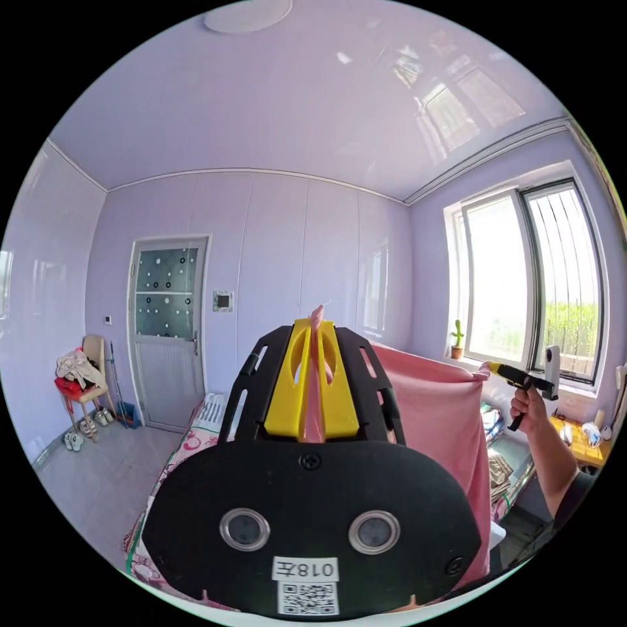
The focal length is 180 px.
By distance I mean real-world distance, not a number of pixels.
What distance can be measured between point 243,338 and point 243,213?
47.80 inches

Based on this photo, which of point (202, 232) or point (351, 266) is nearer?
point (202, 232)

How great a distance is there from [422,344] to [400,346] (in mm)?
333

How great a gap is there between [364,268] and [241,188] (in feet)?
5.133

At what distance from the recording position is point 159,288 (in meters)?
1.358

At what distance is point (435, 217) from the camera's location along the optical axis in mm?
1610

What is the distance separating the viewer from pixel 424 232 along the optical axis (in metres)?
1.773

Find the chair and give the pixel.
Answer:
[95,394]

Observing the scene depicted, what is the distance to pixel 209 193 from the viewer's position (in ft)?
4.571

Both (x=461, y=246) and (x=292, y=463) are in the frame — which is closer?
(x=292, y=463)

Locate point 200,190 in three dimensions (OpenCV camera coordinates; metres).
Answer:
(-1.163, -1.301, 1.360)

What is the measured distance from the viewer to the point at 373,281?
201.1 centimetres

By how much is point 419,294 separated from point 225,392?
233.9cm

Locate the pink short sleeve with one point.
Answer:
(432, 418)

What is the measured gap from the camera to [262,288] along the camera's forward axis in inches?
65.26

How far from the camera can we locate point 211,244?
1470 millimetres

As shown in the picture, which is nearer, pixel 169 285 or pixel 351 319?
pixel 169 285

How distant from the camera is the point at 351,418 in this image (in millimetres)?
64

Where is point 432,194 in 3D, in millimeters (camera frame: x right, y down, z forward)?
(1343, -1431, 1567)
